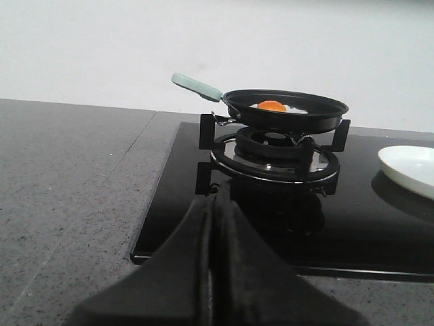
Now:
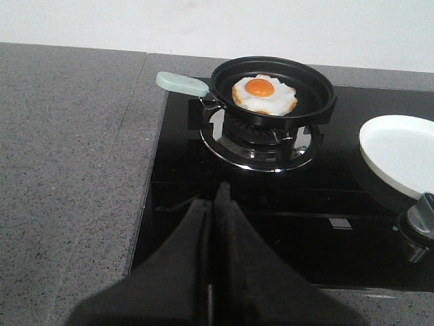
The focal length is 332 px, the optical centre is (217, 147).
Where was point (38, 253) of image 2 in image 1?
[22, 237]
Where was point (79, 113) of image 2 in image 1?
[86, 142]
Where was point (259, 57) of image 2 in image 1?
[268, 90]
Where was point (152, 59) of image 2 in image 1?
[161, 114]
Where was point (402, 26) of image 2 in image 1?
[397, 87]
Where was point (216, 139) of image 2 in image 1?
[228, 157]
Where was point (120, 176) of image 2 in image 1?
[125, 182]
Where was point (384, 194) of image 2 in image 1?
[419, 205]
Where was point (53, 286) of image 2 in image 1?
[35, 266]
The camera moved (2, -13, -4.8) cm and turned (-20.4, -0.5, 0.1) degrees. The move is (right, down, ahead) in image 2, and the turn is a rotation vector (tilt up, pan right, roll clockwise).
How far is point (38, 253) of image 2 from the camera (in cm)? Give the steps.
Match in image 1: (22, 237)
Lens distortion: small
With the camera's turn undone = (22, 237) rotated by (20.4, 0.5, -0.1) degrees = (32, 117)
Disparity in y = 117 - 253 = -136 px
Pixels from centre = 117 - 147 = -30 px
Depth = (focal length · move down - pixels from centre · move ahead) / disparity = (332 · (-13) - (-30) · (-4.8)) / (-136) = (-4316 - 144) / (-136) = -4460 / (-136) = 32.8 cm
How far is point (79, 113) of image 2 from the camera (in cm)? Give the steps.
Match in image 1: (86, 142)
Lens distortion: small
With the camera's turn undone = (86, 142) rotated by (20.4, 0.5, -0.1) degrees = (80, 18)
Disparity in y = 18 - 113 = -95 px
Pixels from centre = 18 - 147 = -129 px
Depth = (focal length · move down - pixels from centre · move ahead) / disparity = (332 · (-13) - (-129) · (-4.8)) / (-95) = (-4316 - 619.2) / (-95) = -4935.2 / (-95) = 51.9 cm
